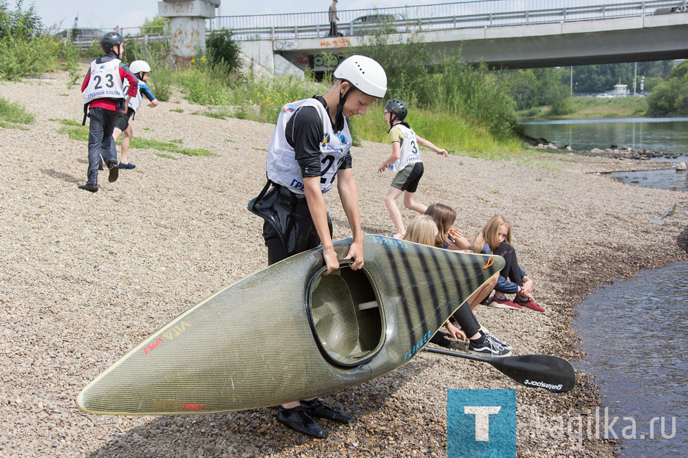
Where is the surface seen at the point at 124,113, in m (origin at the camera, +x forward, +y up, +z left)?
(8.79, 1.69, 3.21)

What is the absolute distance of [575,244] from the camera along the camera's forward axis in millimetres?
9172

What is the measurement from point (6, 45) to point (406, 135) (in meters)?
15.4

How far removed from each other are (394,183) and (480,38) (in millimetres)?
24207

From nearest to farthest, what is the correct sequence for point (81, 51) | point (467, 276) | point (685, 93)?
1. point (467, 276)
2. point (81, 51)
3. point (685, 93)

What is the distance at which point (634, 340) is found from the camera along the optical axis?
5.76 m

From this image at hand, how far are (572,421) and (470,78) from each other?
22.5m

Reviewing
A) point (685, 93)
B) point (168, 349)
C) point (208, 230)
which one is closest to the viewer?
point (168, 349)

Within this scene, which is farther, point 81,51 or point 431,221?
point 81,51

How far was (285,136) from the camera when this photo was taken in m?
3.42

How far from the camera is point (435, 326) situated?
423 cm

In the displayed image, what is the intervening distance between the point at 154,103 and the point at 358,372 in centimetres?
722

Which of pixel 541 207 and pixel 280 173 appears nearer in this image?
pixel 280 173

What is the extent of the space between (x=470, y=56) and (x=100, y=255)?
91.0 feet

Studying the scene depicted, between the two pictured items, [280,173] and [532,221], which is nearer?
[280,173]

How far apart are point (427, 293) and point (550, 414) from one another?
129cm

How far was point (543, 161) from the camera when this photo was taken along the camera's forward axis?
69.3 ft

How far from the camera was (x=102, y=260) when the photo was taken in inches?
236

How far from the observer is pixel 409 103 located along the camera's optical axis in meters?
24.8

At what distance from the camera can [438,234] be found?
19.1 ft

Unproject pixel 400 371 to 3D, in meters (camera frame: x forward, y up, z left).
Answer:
(4.72, -1.12, -0.44)

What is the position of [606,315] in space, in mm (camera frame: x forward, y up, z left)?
(6469, -929, -2823)

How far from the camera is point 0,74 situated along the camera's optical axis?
1645 centimetres
